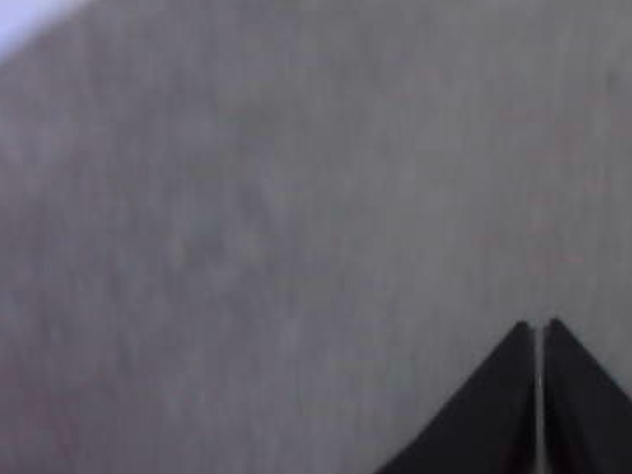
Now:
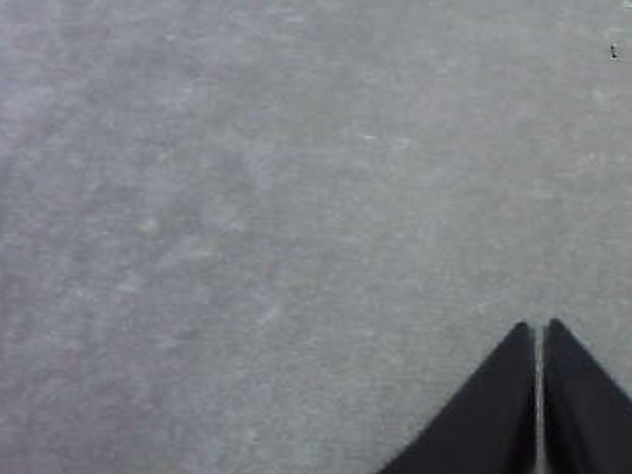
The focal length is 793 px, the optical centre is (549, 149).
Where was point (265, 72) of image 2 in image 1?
[280, 104]
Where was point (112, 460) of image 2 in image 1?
[148, 468]
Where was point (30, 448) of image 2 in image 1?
[73, 458]
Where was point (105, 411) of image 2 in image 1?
[141, 424]
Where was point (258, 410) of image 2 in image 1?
[280, 420]
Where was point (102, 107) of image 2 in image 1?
[129, 141]
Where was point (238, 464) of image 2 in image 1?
[264, 470]
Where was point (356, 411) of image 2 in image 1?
[371, 421]
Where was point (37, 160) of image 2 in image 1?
[70, 191]
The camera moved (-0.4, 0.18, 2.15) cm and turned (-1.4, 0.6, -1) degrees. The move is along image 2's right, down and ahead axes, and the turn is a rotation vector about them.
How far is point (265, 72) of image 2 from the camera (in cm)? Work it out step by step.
In image 1: (280, 104)
Lens distortion: small
With the camera's turn undone = (280, 104) rotated by (1.4, -0.6, 1) degrees = (271, 80)
Disparity in y = 80 - 72 = 8 px, too small to triangulate
Depth ≈ 41.5 cm
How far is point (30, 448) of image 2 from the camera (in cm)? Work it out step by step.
In image 1: (73, 458)
Lens distortion: small
With the camera's turn undone = (73, 458) rotated by (1.4, -0.6, 1) degrees = (61, 429)
Disparity in x = 61 - 30 = 31 px
Pixels from centre = 61 - 549 = -488 px
Depth = (focal length × move right - pixels from centre × move ahead) / disparity = (793 × (-0.4) - (-488) × 2.15) / 31 = (-317.2 - (-1049.2)) / 31 = 732 / 31 = 23.6 cm
